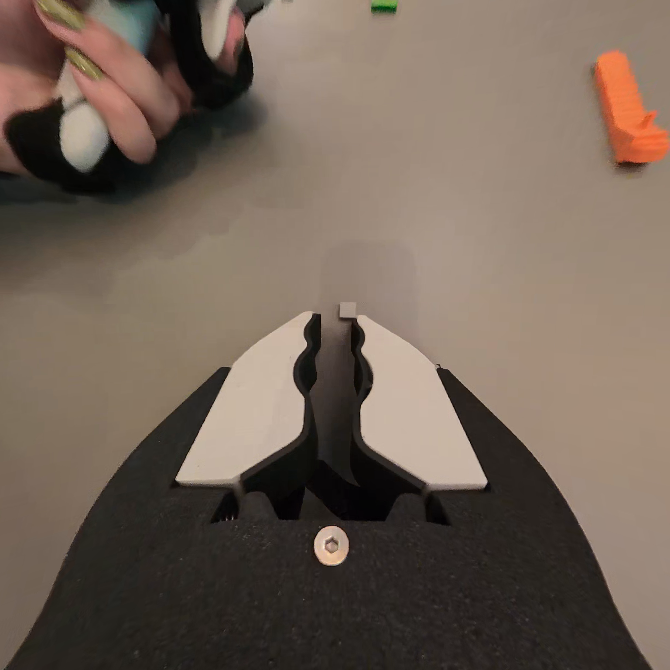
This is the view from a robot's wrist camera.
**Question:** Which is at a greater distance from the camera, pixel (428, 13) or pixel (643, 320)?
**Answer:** Of pixel (428, 13) and pixel (643, 320), the one with the larger depth is pixel (428, 13).

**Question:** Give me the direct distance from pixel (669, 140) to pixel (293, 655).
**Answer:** A straight line from pixel (669, 140) to pixel (293, 655) would be 24.3 cm long.

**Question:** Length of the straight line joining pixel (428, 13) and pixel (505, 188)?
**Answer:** The distance of pixel (428, 13) from pixel (505, 188) is about 13.2 cm.

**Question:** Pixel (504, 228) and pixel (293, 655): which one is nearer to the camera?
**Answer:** Out of pixel (504, 228) and pixel (293, 655), closest to the camera is pixel (293, 655).

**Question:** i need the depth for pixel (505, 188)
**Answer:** The camera sees pixel (505, 188) at a depth of 16.2 cm.

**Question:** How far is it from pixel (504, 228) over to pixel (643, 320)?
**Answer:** Going straight from pixel (504, 228) to pixel (643, 320) covers 7.8 cm.

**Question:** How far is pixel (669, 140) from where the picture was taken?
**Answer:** The camera is separated from pixel (669, 140) by 14.7 cm.

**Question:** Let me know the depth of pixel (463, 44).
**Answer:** The picture puts pixel (463, 44) at a depth of 18.5 cm.

